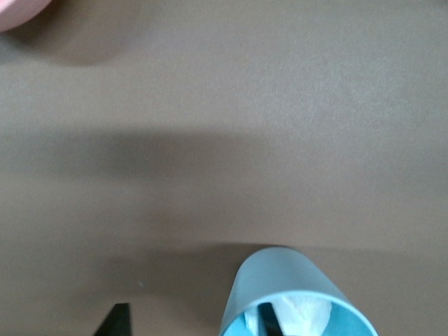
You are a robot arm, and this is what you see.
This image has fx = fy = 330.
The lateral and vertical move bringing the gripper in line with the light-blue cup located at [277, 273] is 43 mm to the right and 20 mm up.
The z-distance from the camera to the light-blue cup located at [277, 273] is 166 mm.
